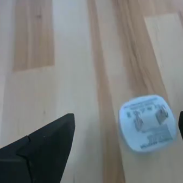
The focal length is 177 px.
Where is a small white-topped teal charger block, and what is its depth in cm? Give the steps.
Location: (147, 122)
Edges: (136, 98), (157, 149)
Size in pixels = sqrt((157 - 136)**2 + (149 - 98)**2) = 55 px
Real size ~ 3.0 cm
Depth = focal length * real size / size in pixels = 177 * 3.0 / 55 = 9.7 cm
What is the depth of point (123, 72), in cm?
14.7
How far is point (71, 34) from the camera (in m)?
0.16
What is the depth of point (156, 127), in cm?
9.4
